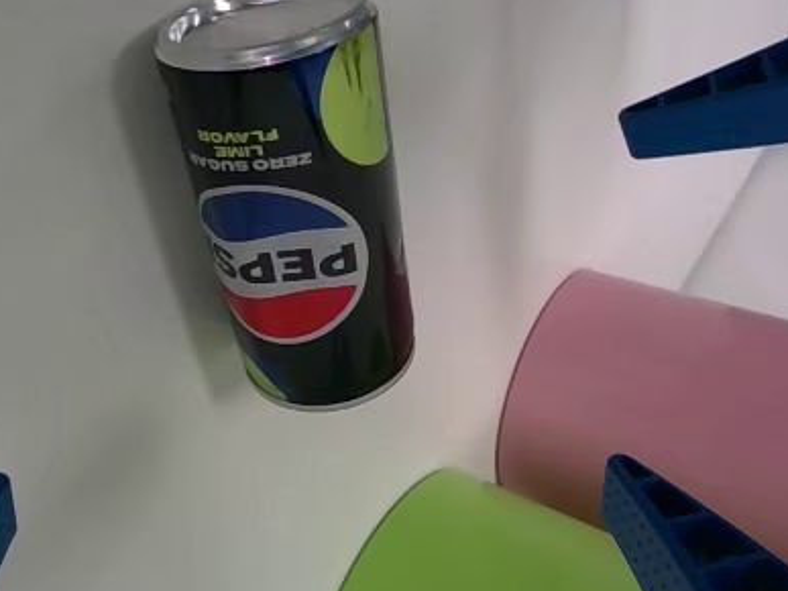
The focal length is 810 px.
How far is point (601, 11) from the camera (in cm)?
40.9
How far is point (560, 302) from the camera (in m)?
0.45
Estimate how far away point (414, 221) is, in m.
0.32
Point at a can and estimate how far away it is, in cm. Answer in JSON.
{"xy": [282, 121], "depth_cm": 17.2}
